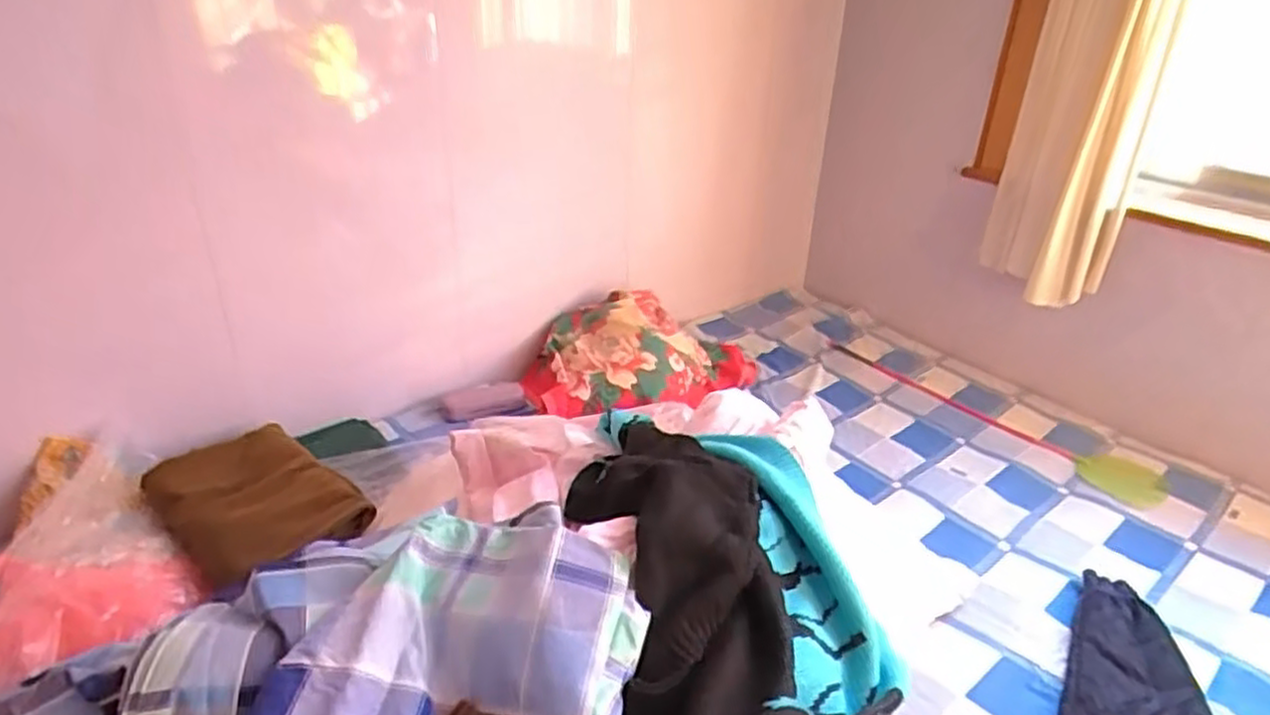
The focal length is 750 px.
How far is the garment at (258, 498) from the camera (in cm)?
115.1
